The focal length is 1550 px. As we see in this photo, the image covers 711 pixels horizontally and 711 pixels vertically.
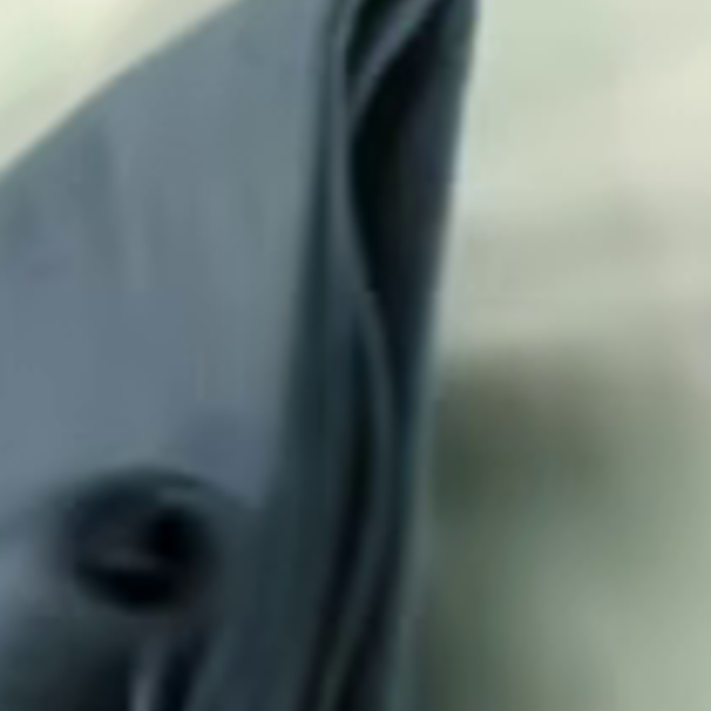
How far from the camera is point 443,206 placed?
0.688 ft

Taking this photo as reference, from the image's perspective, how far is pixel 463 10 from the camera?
0.203 m

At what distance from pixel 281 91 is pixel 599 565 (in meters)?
0.077

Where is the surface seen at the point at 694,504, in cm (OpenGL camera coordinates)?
(4.2, -1.9, -19.7)

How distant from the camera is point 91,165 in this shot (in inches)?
9.56

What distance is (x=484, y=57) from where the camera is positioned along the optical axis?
0.202m

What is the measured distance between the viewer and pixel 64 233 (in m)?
0.247

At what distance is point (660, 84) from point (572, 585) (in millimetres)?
64

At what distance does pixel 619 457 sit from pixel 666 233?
29 mm

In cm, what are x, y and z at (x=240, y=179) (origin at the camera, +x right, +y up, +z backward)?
(-1.7, 2.5, -22.6)

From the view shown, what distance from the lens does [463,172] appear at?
0.207 meters

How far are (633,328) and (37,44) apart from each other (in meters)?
0.105

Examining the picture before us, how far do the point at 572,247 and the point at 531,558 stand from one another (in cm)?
4.2

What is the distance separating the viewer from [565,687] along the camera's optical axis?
0.211m

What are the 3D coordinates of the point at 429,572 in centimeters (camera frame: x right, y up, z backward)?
(1.1, -3.0, -21.9)

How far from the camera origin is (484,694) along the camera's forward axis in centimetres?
21.8

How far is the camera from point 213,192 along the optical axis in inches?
9.04

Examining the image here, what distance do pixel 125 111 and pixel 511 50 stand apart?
6.5 centimetres
